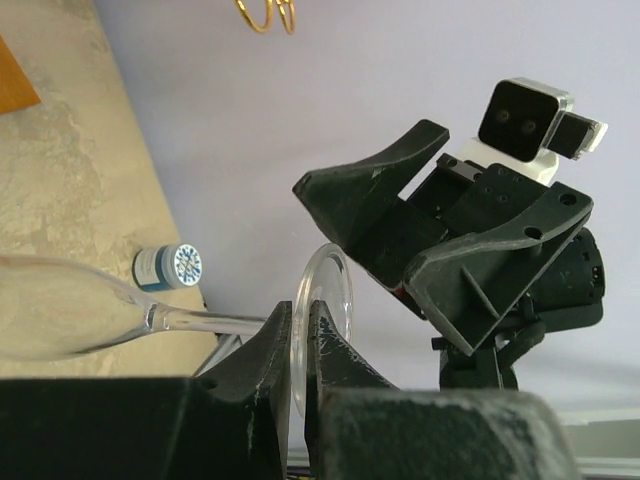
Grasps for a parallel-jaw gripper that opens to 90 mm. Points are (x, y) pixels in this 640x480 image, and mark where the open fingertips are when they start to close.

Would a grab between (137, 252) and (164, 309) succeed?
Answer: No

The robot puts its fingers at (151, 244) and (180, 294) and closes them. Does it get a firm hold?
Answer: Yes

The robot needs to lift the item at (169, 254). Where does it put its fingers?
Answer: [[165, 238], [174, 296]]

